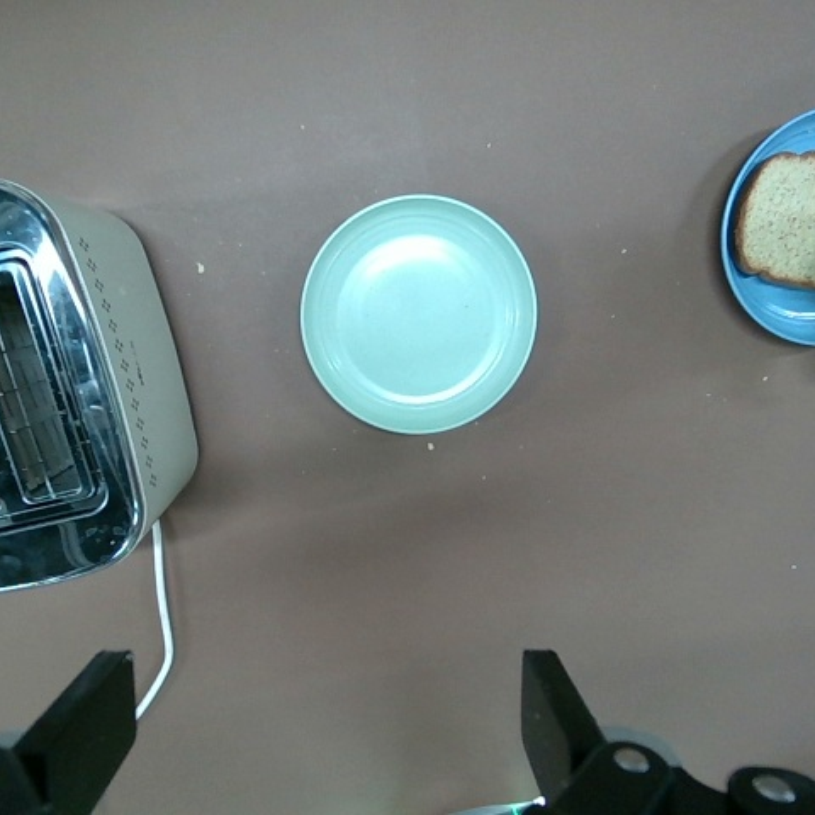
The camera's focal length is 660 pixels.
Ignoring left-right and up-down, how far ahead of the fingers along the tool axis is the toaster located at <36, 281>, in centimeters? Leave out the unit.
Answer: 22.8
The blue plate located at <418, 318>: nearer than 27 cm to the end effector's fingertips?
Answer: No.
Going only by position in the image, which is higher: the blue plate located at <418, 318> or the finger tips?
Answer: The blue plate located at <418, 318>.
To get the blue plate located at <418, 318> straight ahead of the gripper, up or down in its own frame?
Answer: up
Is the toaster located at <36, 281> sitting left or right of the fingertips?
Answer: left
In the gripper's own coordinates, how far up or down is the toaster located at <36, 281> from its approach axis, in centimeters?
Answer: up 12.1
